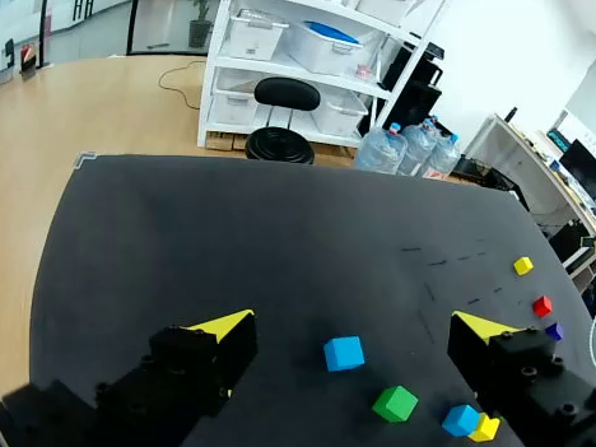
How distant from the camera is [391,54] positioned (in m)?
1.644

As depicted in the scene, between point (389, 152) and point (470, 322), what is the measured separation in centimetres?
145.6

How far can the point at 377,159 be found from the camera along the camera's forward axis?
1.440m

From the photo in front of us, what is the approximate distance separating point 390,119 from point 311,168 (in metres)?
1.520

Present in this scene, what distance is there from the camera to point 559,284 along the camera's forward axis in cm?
45.3

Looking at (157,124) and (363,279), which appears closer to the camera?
(363,279)

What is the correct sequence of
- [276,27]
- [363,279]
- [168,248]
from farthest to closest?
1. [276,27]
2. [363,279]
3. [168,248]

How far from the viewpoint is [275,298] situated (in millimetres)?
290

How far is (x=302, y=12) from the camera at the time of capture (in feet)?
4.354

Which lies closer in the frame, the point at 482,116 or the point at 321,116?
the point at 321,116

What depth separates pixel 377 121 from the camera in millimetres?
1641

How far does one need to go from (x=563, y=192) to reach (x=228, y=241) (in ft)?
8.714

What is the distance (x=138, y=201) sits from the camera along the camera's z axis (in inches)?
12.41

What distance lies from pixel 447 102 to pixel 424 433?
260.6 centimetres

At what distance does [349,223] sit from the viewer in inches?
15.63

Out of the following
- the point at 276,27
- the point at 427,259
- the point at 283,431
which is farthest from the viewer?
the point at 276,27

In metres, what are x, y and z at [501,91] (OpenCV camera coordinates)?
(1.978, -1.370, 1.879)

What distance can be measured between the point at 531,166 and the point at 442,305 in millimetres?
3326

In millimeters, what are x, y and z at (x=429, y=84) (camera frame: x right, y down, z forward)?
(919, -1029, 1595)

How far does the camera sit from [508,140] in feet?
8.038

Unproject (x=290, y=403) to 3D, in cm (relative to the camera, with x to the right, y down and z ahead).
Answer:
(-1.5, 17.3, 21.8)

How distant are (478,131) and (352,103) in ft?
5.546
